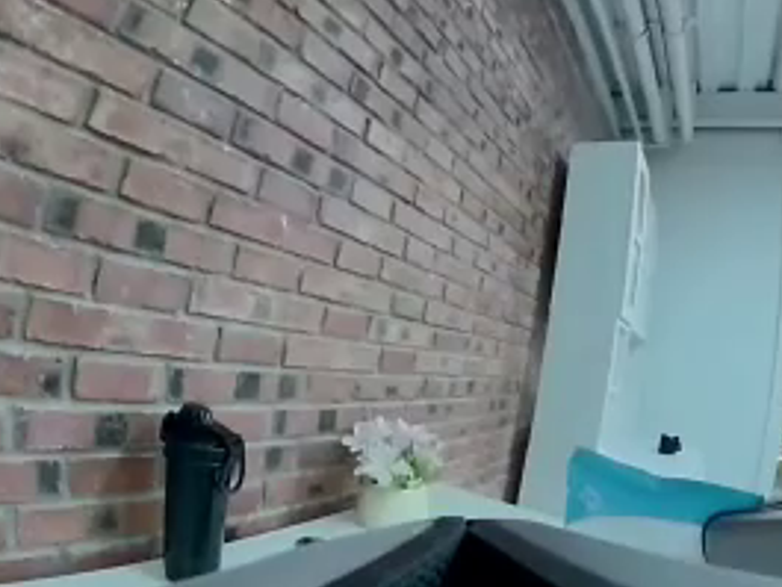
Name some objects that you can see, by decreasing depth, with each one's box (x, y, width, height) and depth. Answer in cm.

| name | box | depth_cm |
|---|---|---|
| white cabinet | [519, 142, 136, 377] | 141.5 |
| white flower pot | [357, 484, 74, 44] | 70.4 |
| black water bottle | [159, 404, 86, 177] | 43.4 |

